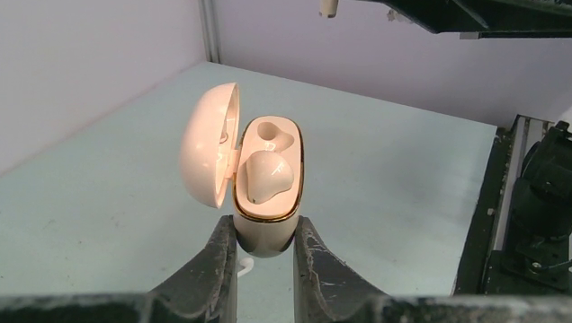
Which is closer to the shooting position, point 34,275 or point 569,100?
point 34,275

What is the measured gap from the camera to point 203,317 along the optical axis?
0.07m

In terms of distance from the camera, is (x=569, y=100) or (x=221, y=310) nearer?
(x=221, y=310)

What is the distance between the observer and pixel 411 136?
710 millimetres

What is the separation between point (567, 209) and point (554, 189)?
0.04 meters

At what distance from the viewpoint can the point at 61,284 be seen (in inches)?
18.05

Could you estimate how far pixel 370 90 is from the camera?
881 mm

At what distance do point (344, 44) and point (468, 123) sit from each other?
0.996 feet

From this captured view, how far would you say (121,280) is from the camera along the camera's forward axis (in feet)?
1.52

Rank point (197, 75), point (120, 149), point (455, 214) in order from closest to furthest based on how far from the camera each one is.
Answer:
point (455, 214), point (120, 149), point (197, 75)

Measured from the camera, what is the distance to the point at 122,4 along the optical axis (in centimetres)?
76.3

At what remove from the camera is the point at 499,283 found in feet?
1.48

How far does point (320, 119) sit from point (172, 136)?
11.25 inches

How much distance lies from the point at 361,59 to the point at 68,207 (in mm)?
637

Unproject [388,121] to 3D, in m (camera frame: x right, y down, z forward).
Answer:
(0.196, -0.076, 0.752)

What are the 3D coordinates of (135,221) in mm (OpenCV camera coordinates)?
(-216, 86, 545)

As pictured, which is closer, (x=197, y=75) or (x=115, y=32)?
(x=115, y=32)

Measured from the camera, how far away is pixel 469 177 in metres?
0.62

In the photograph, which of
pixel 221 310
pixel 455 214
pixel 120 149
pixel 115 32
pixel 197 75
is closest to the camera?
pixel 221 310

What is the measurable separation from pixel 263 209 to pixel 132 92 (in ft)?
2.70

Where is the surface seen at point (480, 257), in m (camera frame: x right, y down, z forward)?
(0.250, 0.124, 0.495)

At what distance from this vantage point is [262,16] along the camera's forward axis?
0.91m

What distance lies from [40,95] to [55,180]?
0.534ft
